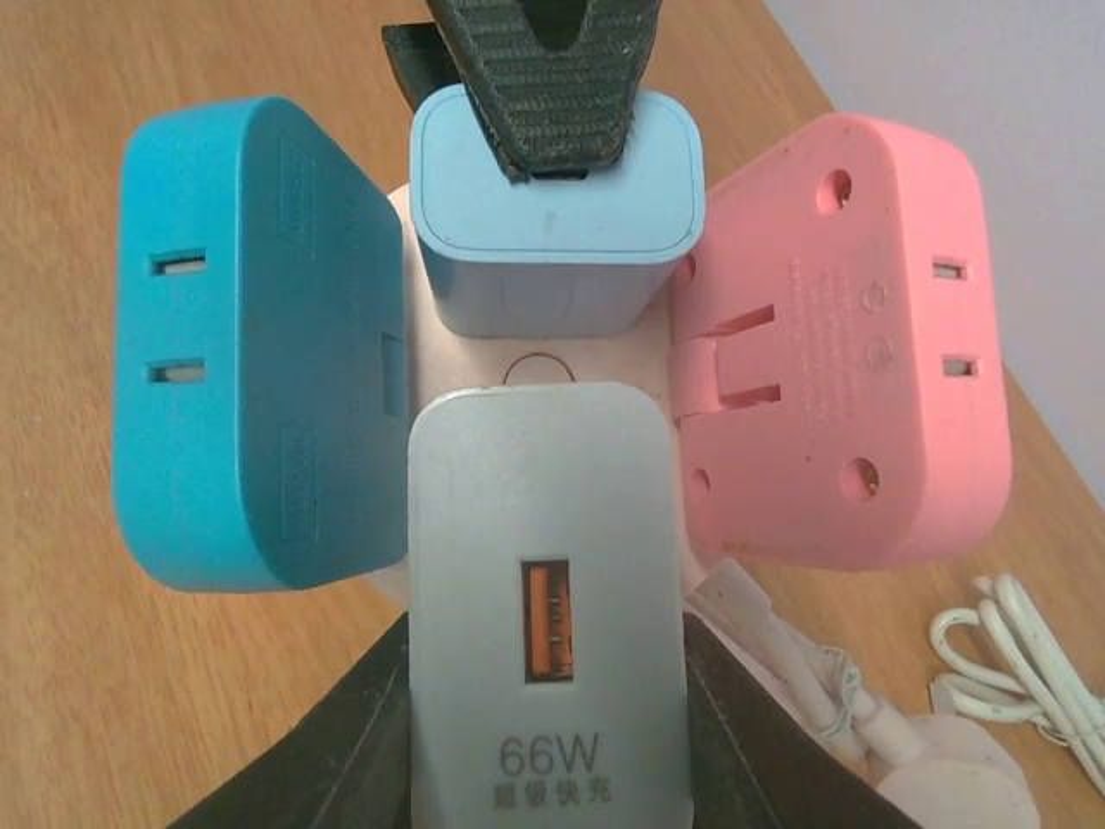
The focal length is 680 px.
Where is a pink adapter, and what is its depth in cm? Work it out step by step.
Position in the image: (834, 367)
Endpoints: (811, 125), (854, 568)
Span in pixels = sqrt((854 - 811)^2 + (568 - 125)^2) = 445 px
Real span: about 6.4 cm
Distance = focal length * real span / span in pixels = 680 * 6.4 / 445 = 9.8 cm
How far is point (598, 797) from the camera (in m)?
0.076
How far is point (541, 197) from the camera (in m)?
0.095
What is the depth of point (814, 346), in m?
0.098
